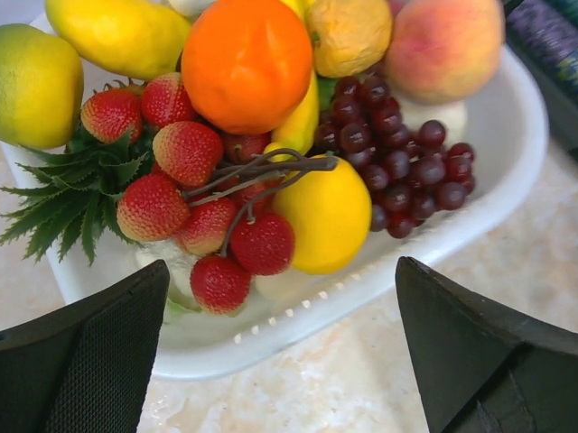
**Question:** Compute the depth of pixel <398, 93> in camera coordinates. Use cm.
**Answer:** 28.7cm.

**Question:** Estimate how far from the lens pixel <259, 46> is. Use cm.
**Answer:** 21.0cm.

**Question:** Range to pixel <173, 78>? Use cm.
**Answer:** 24.2cm.

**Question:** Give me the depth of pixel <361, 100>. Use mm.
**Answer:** 268mm.

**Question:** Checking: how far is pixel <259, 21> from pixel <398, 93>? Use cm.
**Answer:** 12.4cm.

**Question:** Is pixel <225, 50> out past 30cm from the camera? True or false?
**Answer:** False.

